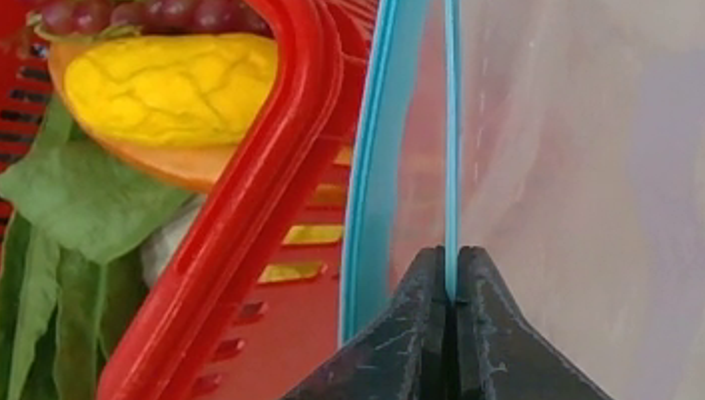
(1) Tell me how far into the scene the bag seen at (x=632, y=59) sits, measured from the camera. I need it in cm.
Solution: 38.6
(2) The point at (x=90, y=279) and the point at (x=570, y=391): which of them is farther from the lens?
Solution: point at (x=90, y=279)
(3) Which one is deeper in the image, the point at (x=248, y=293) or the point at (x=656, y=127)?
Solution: point at (x=656, y=127)
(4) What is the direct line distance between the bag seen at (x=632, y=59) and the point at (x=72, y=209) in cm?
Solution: 27.7
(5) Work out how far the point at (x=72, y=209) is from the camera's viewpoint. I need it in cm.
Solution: 44.1
